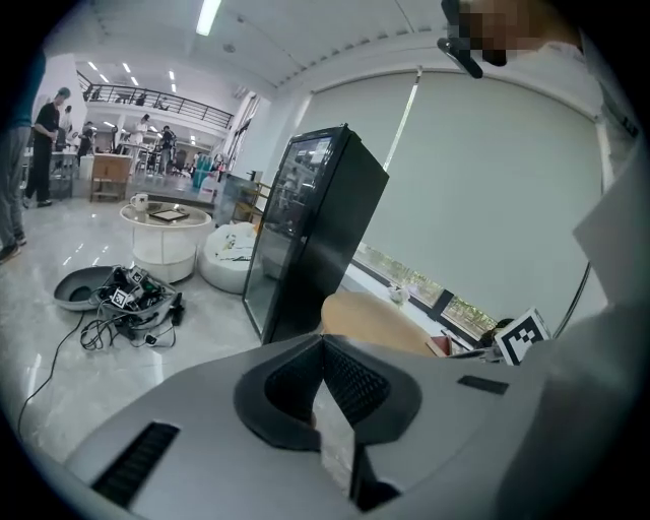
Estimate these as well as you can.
[INFO] depth of point 400,241: 1051 millimetres.
[INFO] point 320,137 camera range: 488 millimetres.
[INFO] point 306,237–point 359,235 distance: 318 millimetres.
[INFO] point 264,191 vs point 202,275 nearer: Point 202,275.
